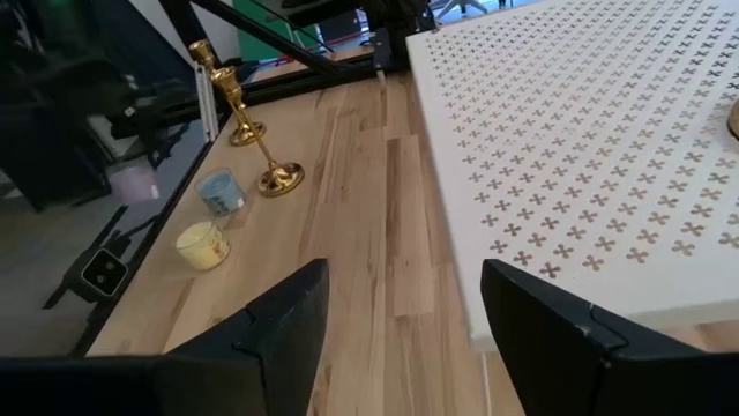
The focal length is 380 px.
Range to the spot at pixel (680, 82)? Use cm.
I'd estimate 21.0 centimeters.
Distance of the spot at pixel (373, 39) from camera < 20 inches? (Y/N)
N
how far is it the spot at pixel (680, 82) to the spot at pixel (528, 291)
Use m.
About 0.210 meters, straight-line.
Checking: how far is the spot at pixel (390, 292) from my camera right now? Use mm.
Looks like 344 millimeters.
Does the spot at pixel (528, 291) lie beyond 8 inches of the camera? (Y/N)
N
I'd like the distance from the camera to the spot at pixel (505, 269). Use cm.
Depth: 9.6 centimeters.
